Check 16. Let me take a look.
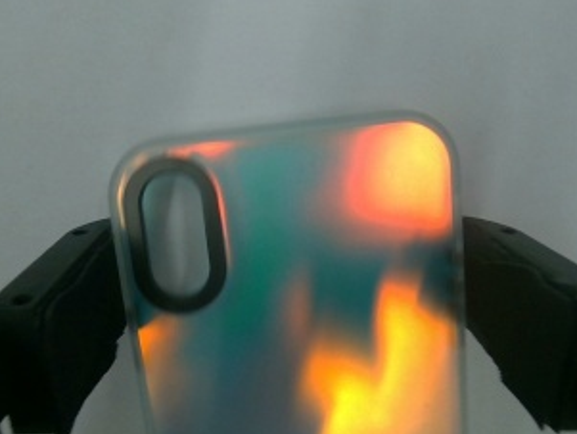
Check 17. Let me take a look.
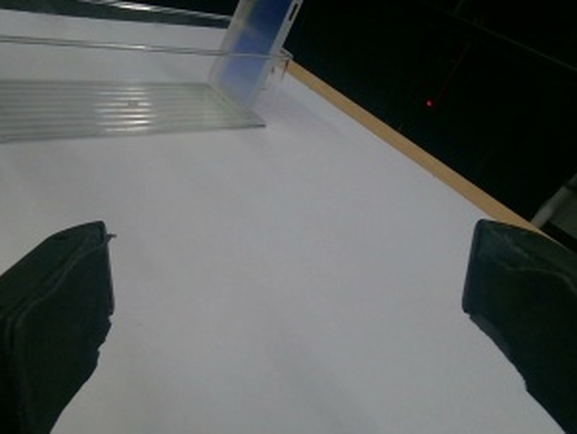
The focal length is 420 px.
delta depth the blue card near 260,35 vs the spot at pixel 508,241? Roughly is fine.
315 mm
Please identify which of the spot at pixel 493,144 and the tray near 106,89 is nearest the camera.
the tray near 106,89
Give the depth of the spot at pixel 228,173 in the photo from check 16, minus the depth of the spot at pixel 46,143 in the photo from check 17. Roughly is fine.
-207 mm
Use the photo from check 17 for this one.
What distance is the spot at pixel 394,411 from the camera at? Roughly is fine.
215 mm
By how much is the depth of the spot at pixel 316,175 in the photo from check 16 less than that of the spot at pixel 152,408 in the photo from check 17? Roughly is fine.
94 mm
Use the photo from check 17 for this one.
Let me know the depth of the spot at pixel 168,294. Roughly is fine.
222 mm
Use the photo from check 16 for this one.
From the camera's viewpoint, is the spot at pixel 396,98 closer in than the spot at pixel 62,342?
no
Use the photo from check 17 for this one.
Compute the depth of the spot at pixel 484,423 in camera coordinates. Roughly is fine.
229 mm
